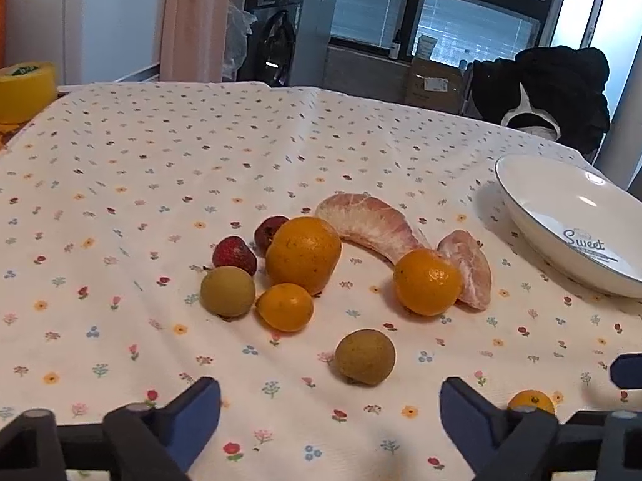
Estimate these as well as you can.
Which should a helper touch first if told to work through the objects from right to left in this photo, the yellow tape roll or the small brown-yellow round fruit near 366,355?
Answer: the small brown-yellow round fruit
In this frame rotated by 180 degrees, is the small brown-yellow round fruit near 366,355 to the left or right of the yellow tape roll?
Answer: left
